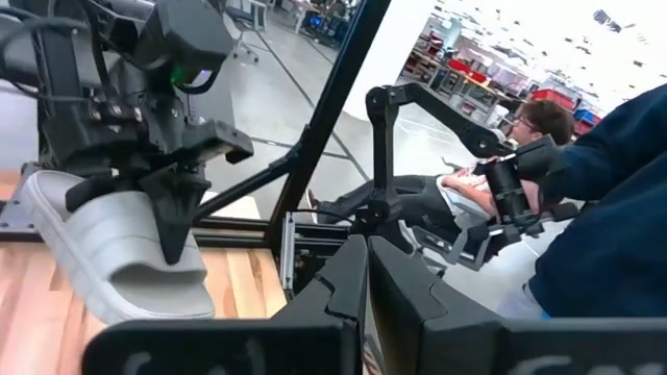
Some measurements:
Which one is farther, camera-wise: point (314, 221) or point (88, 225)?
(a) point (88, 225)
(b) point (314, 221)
(b)
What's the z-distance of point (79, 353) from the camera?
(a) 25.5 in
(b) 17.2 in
(b)
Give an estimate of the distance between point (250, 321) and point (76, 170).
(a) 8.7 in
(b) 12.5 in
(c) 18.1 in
(b)
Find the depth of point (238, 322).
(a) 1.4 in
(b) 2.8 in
(a)
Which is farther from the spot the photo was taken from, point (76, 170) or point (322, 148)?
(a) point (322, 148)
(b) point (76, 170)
(a)
